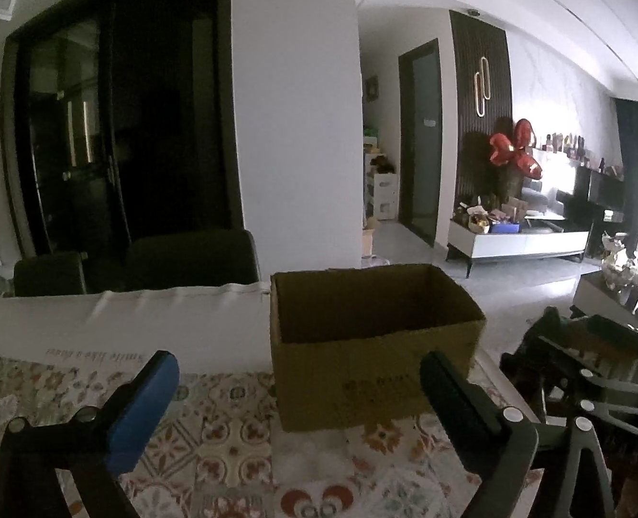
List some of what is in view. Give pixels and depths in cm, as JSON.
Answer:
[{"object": "desk", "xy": [63, 321], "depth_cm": 50.0}, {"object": "floral patterned cloth", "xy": [254, 460], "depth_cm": 27.8}, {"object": "low white TV cabinet", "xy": [517, 242], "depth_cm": 214.9}]

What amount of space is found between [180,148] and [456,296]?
4.813 feet

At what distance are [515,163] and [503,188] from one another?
28.6cm

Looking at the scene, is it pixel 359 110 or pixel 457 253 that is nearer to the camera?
pixel 359 110

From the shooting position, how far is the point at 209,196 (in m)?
1.434

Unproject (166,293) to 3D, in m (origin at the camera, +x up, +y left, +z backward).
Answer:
(-0.081, 0.366, -0.637)

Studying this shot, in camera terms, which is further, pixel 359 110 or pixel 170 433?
pixel 359 110

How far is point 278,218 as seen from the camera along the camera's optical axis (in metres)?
1.417

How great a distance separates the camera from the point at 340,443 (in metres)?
0.304

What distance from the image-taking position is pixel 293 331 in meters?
0.419

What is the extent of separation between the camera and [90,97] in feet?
3.470

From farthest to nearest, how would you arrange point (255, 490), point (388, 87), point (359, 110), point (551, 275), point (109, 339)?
point (388, 87) > point (551, 275) > point (359, 110) > point (109, 339) > point (255, 490)

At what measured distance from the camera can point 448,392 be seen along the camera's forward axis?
0.286 ft

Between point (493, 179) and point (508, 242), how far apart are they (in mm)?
612

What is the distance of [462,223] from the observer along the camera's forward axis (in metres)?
2.218

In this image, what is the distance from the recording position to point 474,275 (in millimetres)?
2272

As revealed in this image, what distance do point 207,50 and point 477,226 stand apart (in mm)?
2146

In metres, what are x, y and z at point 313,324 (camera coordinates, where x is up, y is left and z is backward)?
(-0.095, 0.007, -0.418)
